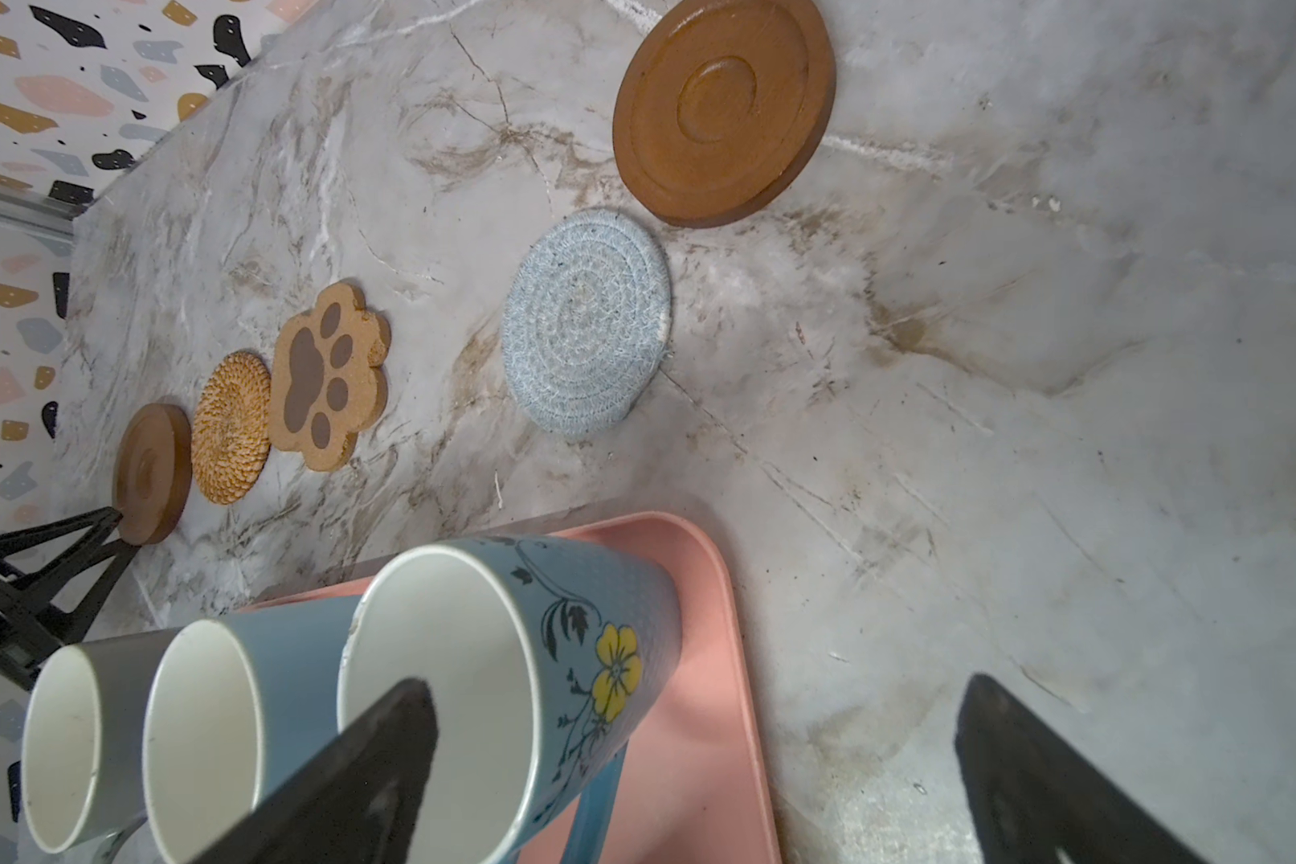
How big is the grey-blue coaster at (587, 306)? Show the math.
Actual size ~ 10.5 cm
Opposite edges: (544, 428), (628, 219)
Size in the image = sqrt((628 - 544)**2 + (428 - 219)**2) = 225 px
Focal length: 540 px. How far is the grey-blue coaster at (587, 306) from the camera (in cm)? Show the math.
Depth = focal length * actual size / size in the image = 540 * 10.5 / 225 = 25.2 cm
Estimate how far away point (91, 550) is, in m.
0.41
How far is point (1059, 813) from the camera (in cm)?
6.9
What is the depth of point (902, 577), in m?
0.20
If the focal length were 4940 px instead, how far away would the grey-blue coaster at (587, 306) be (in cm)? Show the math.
Depth = focal length * actual size / size in the image = 4940 * 10.5 / 225 = 230.5 cm
